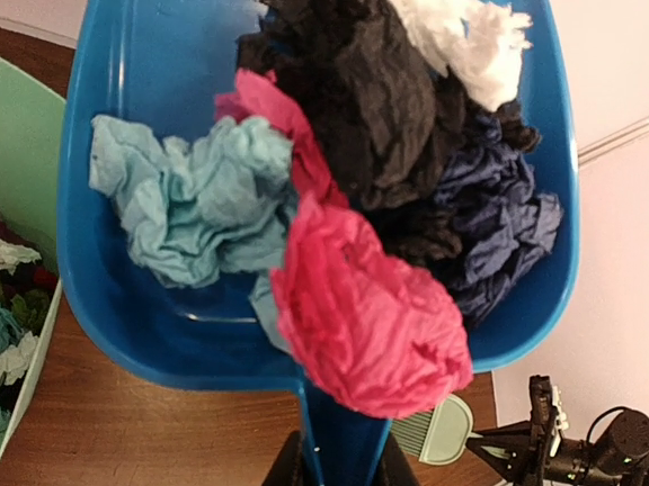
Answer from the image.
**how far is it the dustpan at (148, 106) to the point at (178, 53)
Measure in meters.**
0.016

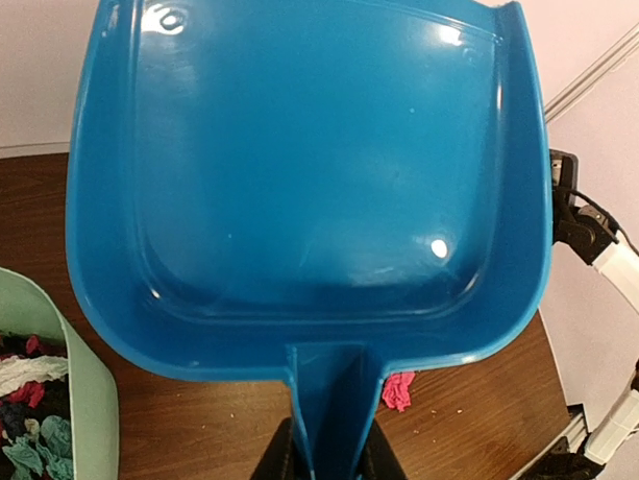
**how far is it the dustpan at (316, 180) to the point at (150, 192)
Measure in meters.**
0.043

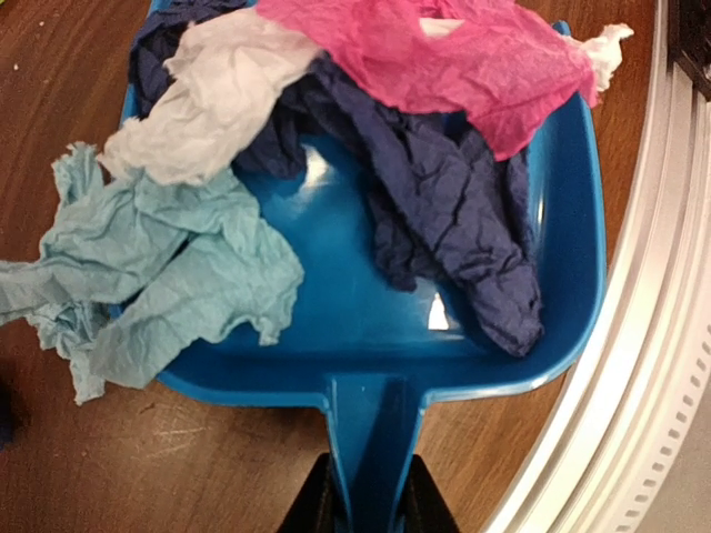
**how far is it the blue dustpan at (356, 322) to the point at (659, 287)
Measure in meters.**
0.164

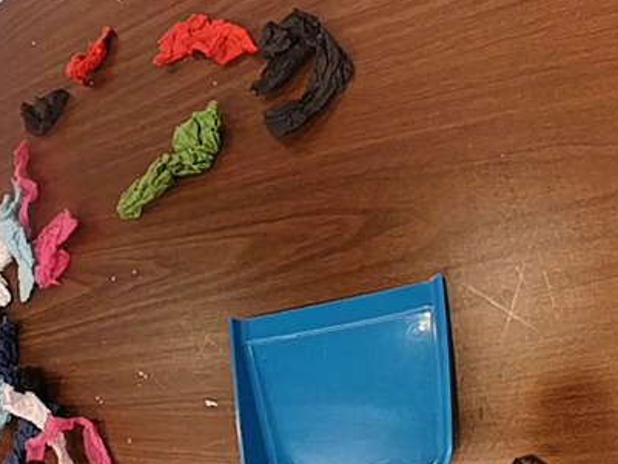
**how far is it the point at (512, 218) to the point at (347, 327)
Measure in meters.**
0.106

